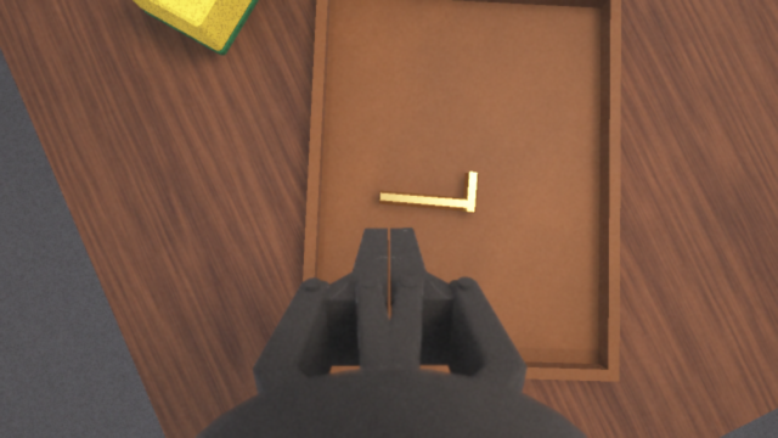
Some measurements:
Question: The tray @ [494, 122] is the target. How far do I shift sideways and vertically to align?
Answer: 7.7cm to the right, then 2.8cm up

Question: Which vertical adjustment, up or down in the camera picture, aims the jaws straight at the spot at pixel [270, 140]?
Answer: up

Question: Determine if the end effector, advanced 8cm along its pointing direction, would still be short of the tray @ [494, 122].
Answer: yes

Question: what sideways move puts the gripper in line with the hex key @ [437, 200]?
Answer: 3.4cm to the right

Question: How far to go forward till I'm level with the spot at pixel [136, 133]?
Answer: 13.9cm

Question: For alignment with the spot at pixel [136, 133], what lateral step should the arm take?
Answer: 18.1cm to the left

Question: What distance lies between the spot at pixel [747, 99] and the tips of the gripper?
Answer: 31.7cm

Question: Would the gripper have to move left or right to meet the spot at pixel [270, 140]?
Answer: left

